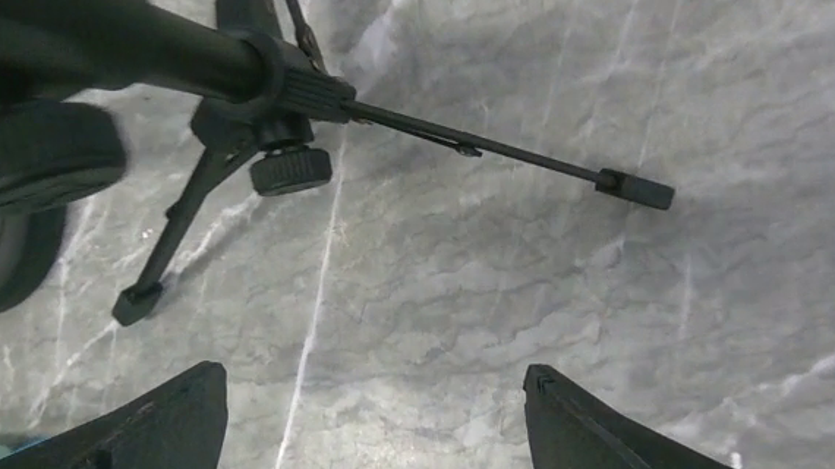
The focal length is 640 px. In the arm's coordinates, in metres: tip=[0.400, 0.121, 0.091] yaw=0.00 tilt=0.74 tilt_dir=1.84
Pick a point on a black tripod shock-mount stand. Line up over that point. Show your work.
Black tripod shock-mount stand: at (262, 126)
Going straight down, the gripper lands at: (436, 313)
Gap right in the image ≈ -0.033 m
Gap up in the image ≈ 0.059 m
Image right, in the arm's axes = (cos(yaw), sin(yaw)) = (cos(0.00), sin(0.00)) = (1.000, 0.000)
Image up, in the arm's axes = (-sin(yaw), cos(yaw)) = (0.000, 1.000)
Move = gap right × image right + gap up × image up = -0.033 × (1.000, 0.000) + 0.059 × (0.000, 1.000) = (-0.033, 0.059) m
Target = tip + move = (0.400, 0.121) + (-0.033, 0.059) = (0.367, 0.180) m
Distance to move = √((-0.033)² + 0.059²) = 0.068 m
Lined up before moving (within 0.02 m)? 0.068 ≥ 0.02, so no
